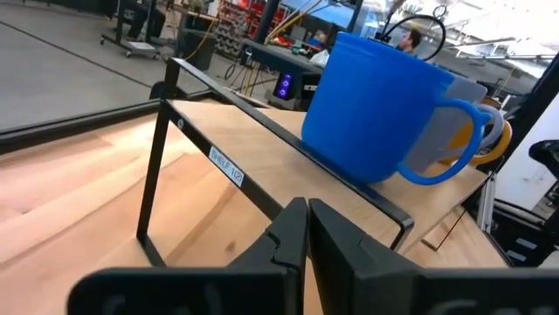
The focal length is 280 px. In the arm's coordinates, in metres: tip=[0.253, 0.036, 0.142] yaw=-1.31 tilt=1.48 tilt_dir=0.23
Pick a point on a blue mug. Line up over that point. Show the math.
Blue mug: pixel (376, 110)
Going straight down, the gripper lands: below the picture
Error right in the picture ~ 0.042 m
Error up in the picture ~ 0.086 m
Picture right, in the arm's axes = (cos(yaw), sin(yaw)) = (cos(-1.31), sin(-1.31)) = (0.258, -0.966)
Picture up, in the arm's axes = (-sin(yaw), cos(yaw)) = (0.966, 0.258)
Move = error right * picture right + error up * picture up = 0.042 * (0.258, -0.966) + 0.086 * (0.966, 0.258) = (0.094, -0.018) m
Target = tip + move = (0.253, 0.036) + (0.094, -0.018) = (0.347, 0.018) m
Distance to move = sqrt(0.094**2 + (-0.018)**2) = 0.096 m
Lined up already (within 0.02 m)? 0.096 >= 0.02, so no
